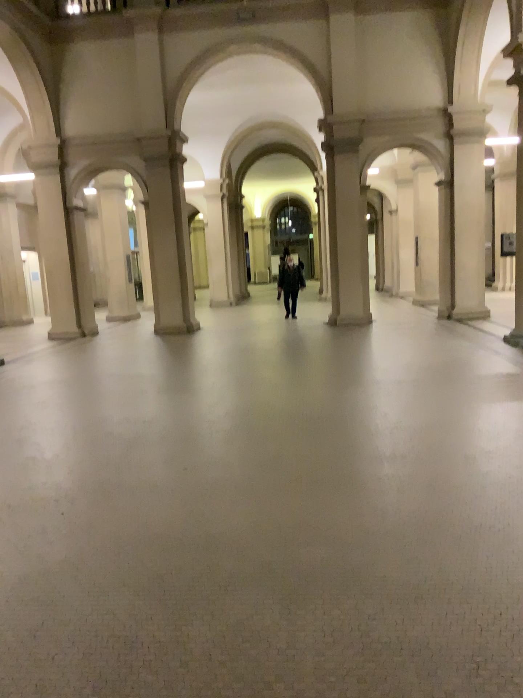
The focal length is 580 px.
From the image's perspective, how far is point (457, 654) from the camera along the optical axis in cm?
231

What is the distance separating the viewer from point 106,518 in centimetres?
376

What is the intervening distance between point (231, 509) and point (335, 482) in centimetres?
81

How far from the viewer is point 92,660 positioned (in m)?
2.39

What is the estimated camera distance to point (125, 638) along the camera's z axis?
253 cm

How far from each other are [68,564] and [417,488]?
226 cm

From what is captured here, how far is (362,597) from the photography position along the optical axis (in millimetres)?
2746

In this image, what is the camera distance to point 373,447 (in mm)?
4785

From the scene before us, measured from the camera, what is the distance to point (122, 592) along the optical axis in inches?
114

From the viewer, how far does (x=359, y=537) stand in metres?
3.31

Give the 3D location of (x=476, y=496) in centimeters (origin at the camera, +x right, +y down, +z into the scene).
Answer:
(139, 100, 373)

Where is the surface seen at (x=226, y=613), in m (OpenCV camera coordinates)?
(-0.16, 1.26, 2.68)

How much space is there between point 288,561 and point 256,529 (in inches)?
17.1

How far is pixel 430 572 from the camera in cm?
292

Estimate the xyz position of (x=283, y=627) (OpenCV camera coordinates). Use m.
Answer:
(0.10, 1.25, 2.55)
